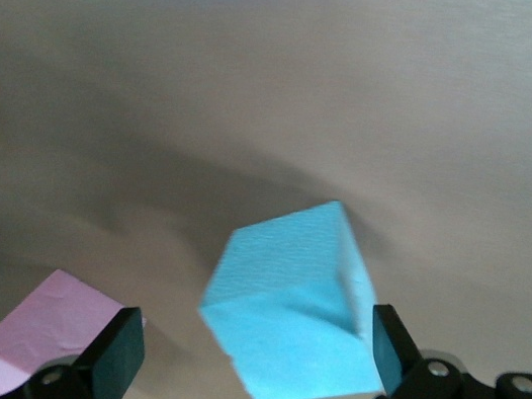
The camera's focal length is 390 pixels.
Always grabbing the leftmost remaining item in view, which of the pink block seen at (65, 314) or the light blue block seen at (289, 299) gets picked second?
the light blue block
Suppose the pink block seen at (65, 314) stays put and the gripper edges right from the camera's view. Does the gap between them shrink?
no
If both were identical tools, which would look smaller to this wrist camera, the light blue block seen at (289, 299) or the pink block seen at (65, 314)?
the pink block
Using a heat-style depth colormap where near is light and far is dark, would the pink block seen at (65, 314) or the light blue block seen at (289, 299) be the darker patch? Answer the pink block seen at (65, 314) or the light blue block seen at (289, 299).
the pink block
